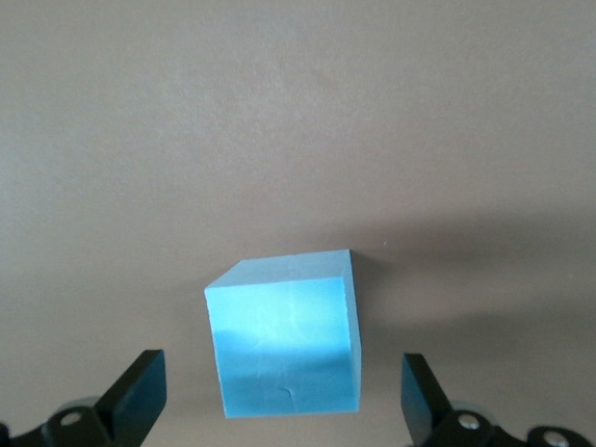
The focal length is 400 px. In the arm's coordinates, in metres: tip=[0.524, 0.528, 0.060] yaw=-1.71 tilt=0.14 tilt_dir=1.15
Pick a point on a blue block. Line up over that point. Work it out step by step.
Blue block: pixel (285, 336)
Spot straight below the gripper: (288, 357)
Error right in the image: about -0.001 m
Error up in the image: about 0.009 m
Image right, in the arm's axes = (cos(yaw), sin(yaw)) = (cos(-1.71), sin(-1.71)) = (-0.139, -0.990)
Image up, in the arm's axes = (-sin(yaw), cos(yaw)) = (0.990, -0.139)
Move = error right * image right + error up * image up = -0.001 * (-0.139, -0.990) + 0.009 * (0.990, -0.139) = (0.009, 0.000) m
Goal = tip + move = (0.524, 0.528) + (0.009, 0.000) = (0.533, 0.528) m
Length of the move = sqrt(0.009^2 + 0.000^2) = 0.009 m
Lined up already (within 0.02 m)? 0.009 < 0.02, so yes
